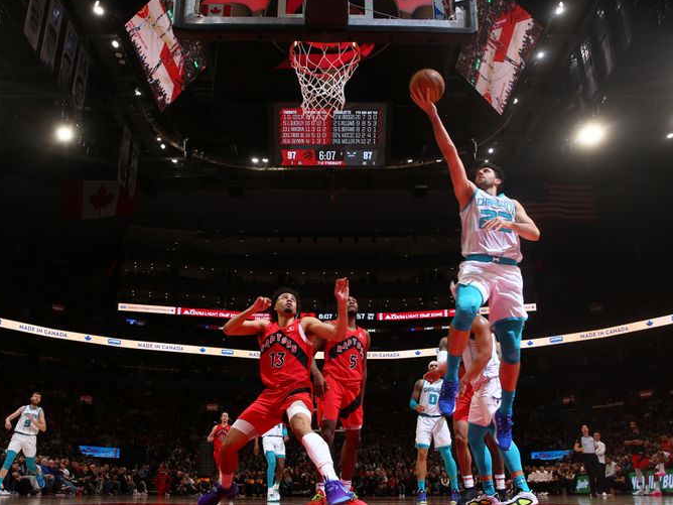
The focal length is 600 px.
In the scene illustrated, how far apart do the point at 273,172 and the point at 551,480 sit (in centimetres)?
1483

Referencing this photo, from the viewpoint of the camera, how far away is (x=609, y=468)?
17.3 metres

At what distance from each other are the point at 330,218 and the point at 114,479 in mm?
17556

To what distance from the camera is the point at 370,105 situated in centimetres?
1556

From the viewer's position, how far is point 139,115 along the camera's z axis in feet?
58.7

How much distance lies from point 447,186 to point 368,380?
14864 mm

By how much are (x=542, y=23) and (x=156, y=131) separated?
11387 mm

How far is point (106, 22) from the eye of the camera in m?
14.6

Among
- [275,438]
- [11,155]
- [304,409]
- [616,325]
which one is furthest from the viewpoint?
[616,325]

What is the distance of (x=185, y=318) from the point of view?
118 ft

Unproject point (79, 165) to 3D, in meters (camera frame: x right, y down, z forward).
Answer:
(-10.79, -3.63, 25.12)

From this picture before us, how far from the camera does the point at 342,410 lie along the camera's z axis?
24.1 ft

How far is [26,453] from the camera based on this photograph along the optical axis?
11552mm

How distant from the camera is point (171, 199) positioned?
3123 centimetres

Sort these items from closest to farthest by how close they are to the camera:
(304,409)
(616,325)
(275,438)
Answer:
(304,409) → (275,438) → (616,325)

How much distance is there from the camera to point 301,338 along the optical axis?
5.39 meters

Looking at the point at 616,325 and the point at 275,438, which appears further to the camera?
the point at 616,325

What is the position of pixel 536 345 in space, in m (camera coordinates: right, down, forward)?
(9.70, 4.50, 29.45)

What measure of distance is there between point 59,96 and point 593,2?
1410 cm

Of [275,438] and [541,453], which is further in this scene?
[541,453]

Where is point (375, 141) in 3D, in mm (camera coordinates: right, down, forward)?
(989, -2834, 15466)

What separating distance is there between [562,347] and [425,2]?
3037 cm
